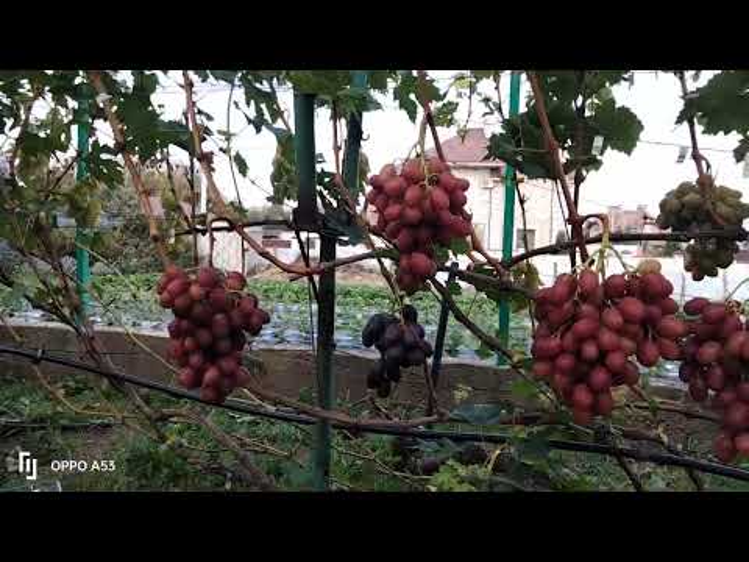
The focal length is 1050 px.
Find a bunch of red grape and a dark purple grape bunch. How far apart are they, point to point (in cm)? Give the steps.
Bunch of red grape: pixel (603, 336), depth ≈ 186.7 cm
Dark purple grape bunch: pixel (395, 347), depth ≈ 254.3 cm
Offset across the image ≈ 36.0 cm
Depth offset = 254.3 - 186.7 = 67.6 cm
Straight-line distance = sqrt(offset across the image^2 + depth offset^2) = sqrt(36.0^2 + 67.6^2) = 76.6 cm
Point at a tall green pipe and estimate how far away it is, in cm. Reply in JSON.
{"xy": [325, 278], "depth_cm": 247.7}
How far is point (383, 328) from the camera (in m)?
2.612
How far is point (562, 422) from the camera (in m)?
2.202
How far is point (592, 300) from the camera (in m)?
1.897
